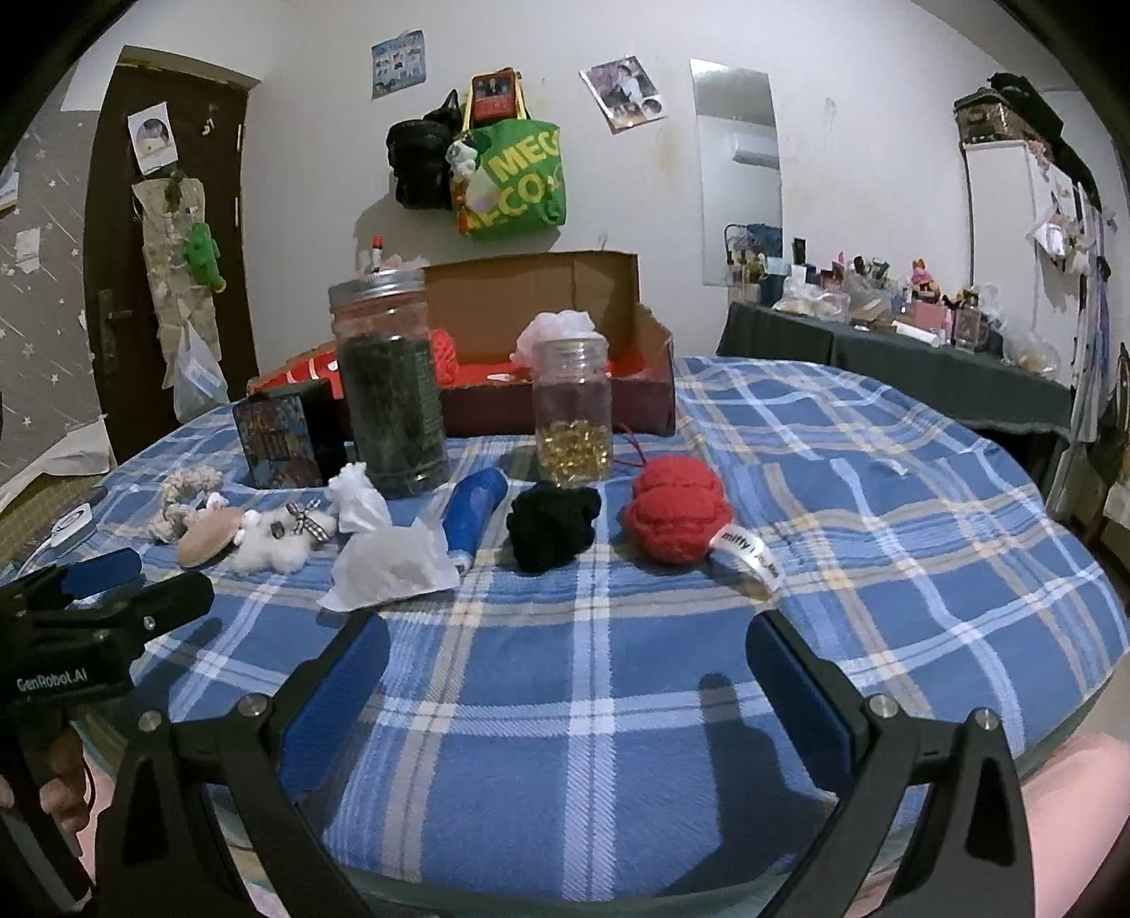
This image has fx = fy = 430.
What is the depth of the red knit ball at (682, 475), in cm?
19.6
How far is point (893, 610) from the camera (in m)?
0.130
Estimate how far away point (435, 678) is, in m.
0.127
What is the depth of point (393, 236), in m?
1.193
